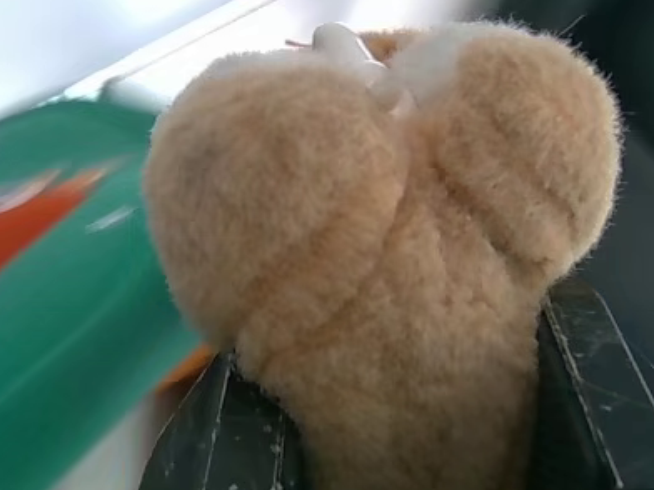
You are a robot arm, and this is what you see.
- I'm checking: the plush toy seen at (381, 297) further than 90 mm from the camera?
- no
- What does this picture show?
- A close-up of a fuzzy tan plush object between dark gripper fingers, with a blurry green and orange object to its left.
- Does the point at (40, 359) appear closer to the camera than the point at (286, 460) in this picture?
- no
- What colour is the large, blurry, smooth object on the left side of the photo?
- Green with some orange
